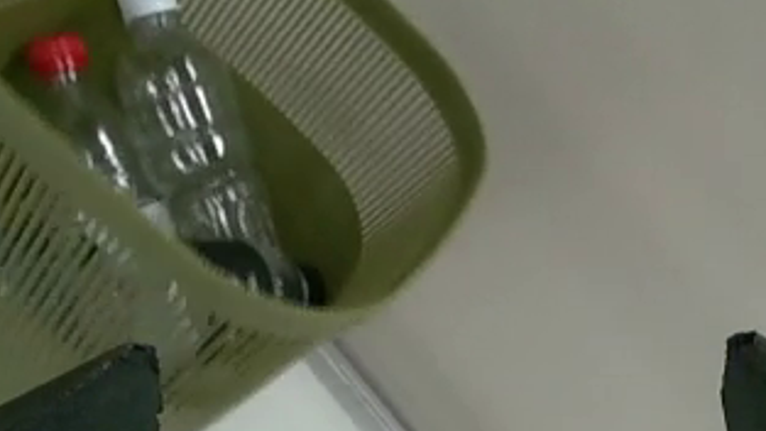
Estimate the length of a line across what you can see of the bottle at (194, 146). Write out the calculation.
Actual span ≈ 5.8 cm
Edges: (143, 164), (245, 130)
Apparent span = sqrt((245 - 143)^2 + (164 - 130)^2) = 108 px
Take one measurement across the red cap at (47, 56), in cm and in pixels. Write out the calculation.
Actual span ≈ 3.4 cm
Edges: (25, 61), (87, 49)
Apparent span = sqrt((87 - 25)^2 + (61 - 49)^2) = 63 px
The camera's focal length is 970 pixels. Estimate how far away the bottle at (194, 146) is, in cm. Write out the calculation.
Depth = focal length * actual span / apparent span = 970 * 5.8 / 108 = 52.1 cm
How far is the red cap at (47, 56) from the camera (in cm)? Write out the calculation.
Depth = focal length * actual span / apparent span = 970 * 3.4 / 63 = 52.3 cm
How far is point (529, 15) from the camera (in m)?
0.610
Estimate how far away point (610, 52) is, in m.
0.593
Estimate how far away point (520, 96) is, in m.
0.633
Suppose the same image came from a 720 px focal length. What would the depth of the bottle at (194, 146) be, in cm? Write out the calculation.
Depth = focal length * actual span / apparent span = 720 * 5.8 / 108 = 38.7 cm
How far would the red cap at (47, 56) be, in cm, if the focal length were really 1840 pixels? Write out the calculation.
Depth = focal length * actual span / apparent span = 1840 * 3.4 / 63 = 99.3 cm
